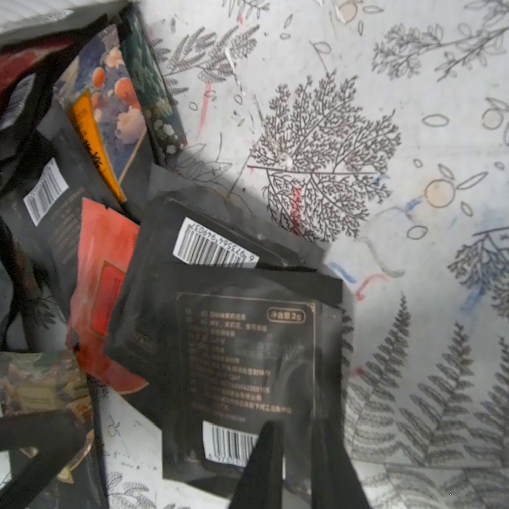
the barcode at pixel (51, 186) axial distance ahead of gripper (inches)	3.8
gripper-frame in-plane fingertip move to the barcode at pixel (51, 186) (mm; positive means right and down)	[-121, -38]
